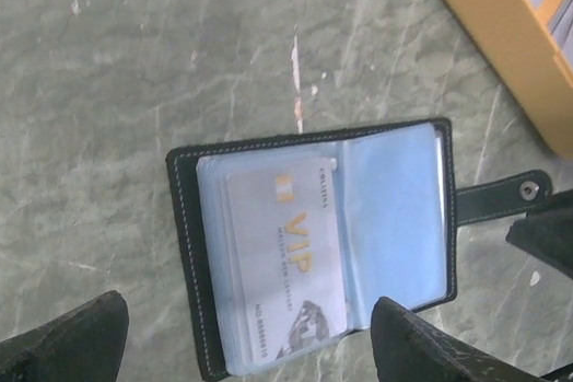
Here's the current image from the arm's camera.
- Where is the card holder at column 359, row 149 left-right relative to the gripper fingers, and how far, in millimetres? Just the number. Positive means right.
= 49
- quick check: the white credit card at column 282, row 198 left or right of the tool tip
= right
- Depth reading at the card holder at column 359, row 149, in millimetres? Just the number.
= 223
